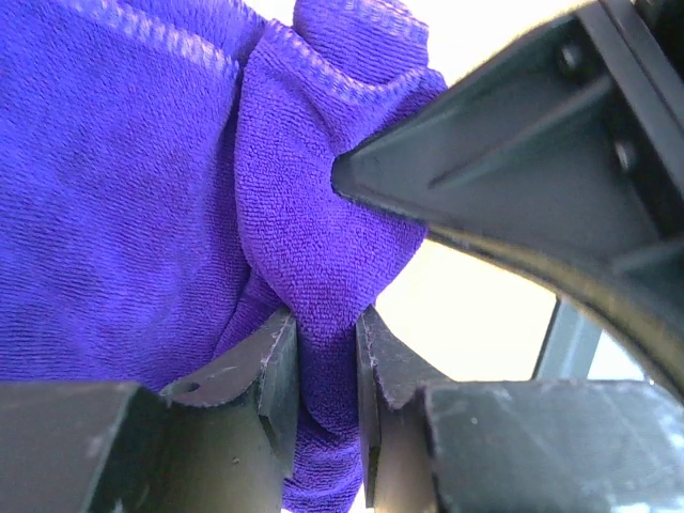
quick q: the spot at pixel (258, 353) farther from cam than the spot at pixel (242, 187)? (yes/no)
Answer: no
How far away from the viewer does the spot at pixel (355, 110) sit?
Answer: Roughly 115 millimeters from the viewpoint.
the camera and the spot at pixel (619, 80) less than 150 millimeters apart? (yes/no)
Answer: yes
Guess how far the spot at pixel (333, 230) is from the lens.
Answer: The depth is 125 millimeters.
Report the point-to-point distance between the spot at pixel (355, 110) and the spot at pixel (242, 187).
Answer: About 39 millimeters apart.
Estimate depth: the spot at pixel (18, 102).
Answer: Around 102 millimeters.
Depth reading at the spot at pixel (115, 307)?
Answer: 123 millimeters or so.
